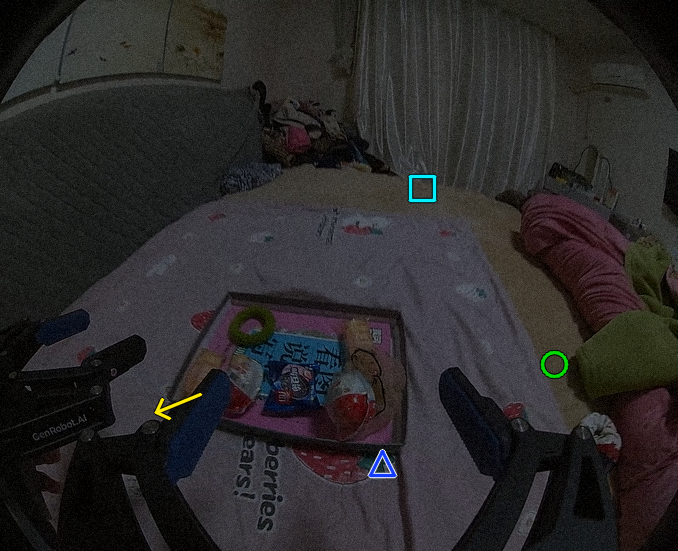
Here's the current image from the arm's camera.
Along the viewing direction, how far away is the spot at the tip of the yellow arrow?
10.7 inches.
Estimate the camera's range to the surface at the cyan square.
48.6 inches.
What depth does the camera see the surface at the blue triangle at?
10.1 inches.
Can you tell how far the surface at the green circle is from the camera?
14.1 inches.
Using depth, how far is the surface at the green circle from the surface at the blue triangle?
15.2 inches.
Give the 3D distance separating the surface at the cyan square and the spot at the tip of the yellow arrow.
54.9 inches.
